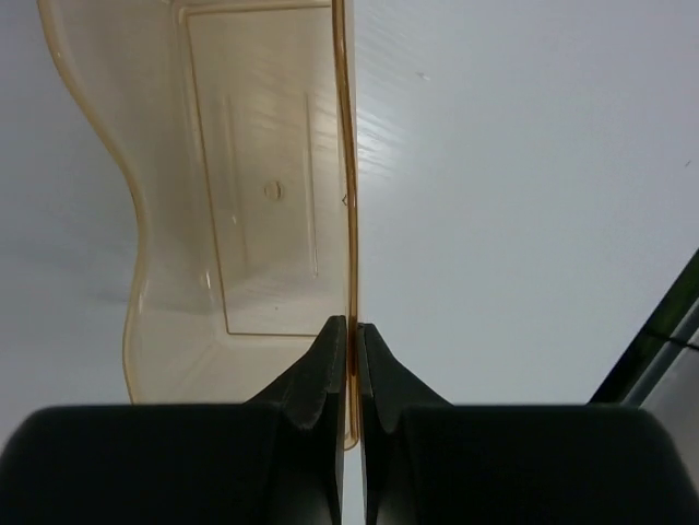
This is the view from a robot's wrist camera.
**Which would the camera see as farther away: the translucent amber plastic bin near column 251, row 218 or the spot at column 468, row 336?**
The spot at column 468, row 336 is further.

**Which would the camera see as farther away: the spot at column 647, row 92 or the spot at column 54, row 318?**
The spot at column 647, row 92 is further.

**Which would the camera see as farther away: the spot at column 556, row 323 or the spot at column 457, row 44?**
The spot at column 556, row 323 is further.

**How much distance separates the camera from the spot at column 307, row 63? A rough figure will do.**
Roughly 0.19 meters from the viewpoint.

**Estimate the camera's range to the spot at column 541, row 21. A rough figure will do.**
Depth: 0.21 meters.

